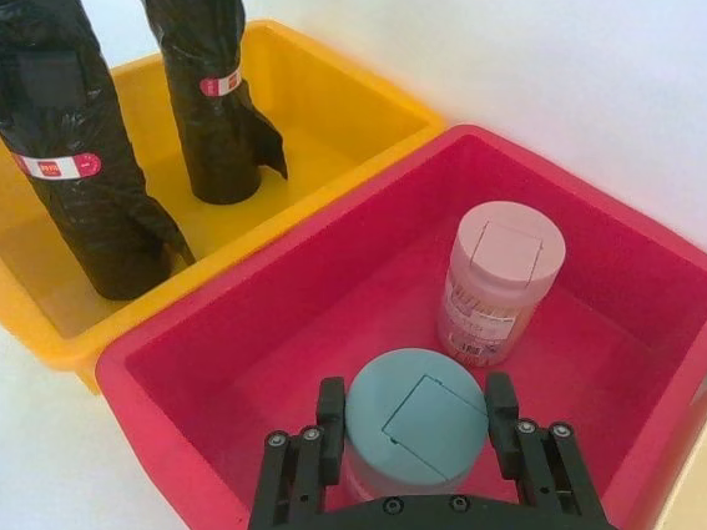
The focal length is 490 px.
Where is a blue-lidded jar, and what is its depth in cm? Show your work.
Position in the image: (417, 425)
Edges: (346, 421), (488, 421)
Size in the image = 488 − 346 = 142 px
Real size ≈ 4.5 cm
Distance = focal length × real size ÷ size in the image = 490 × 4.5 ÷ 142 = 15.5 cm
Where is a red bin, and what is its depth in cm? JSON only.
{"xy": [368, 286], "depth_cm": 29.4}
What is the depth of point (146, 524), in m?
0.212
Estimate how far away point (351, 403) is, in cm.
15.6
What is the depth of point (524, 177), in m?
0.280
